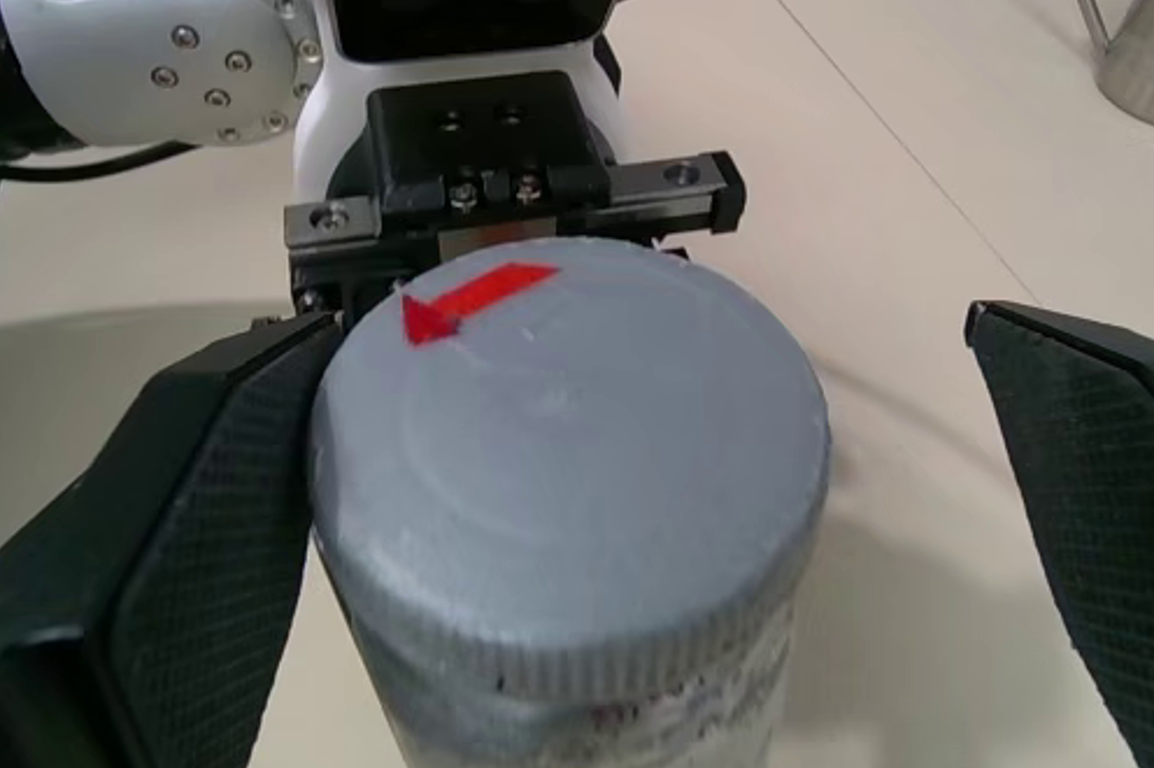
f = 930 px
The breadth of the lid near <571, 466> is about 4.6cm.
